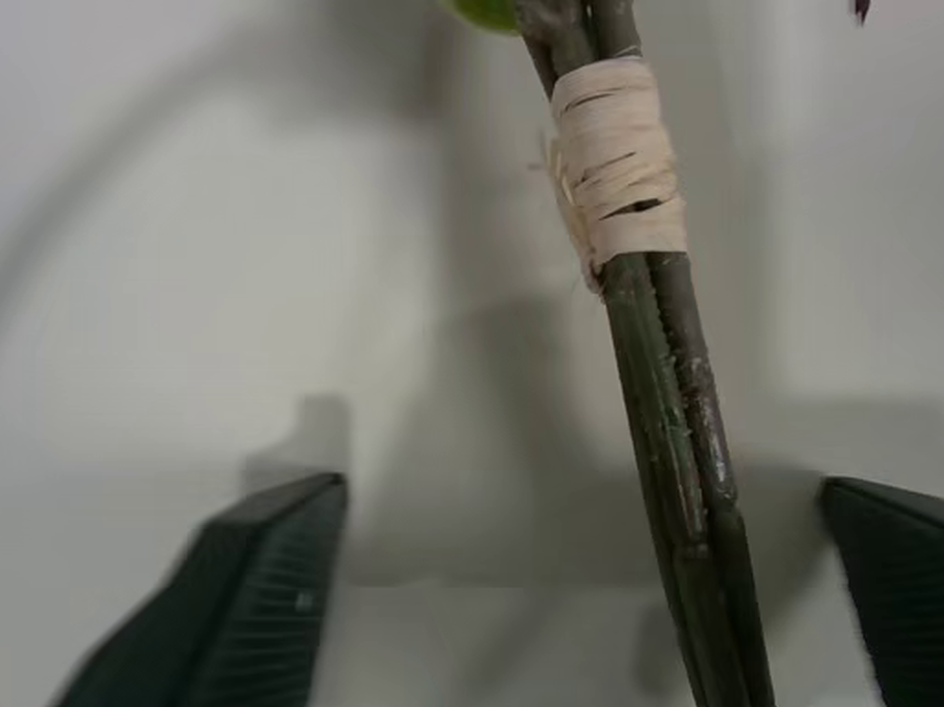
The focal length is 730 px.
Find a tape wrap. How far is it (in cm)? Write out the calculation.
Position in the image: (616, 169)
Endpoints: (586, 66), (633, 251)
Apparent size = sqrt((633 - 586)**2 + (251 - 66)**2) = 191 px
True size ~ 2.2 cm
Distance = focal length * true size / apparent size = 730 * 2.2 / 191 = 8.4 cm
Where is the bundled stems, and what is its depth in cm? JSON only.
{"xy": [685, 494], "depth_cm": 8.5}
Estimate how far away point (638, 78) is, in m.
0.084
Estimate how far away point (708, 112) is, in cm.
10.5
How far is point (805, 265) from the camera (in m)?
0.105
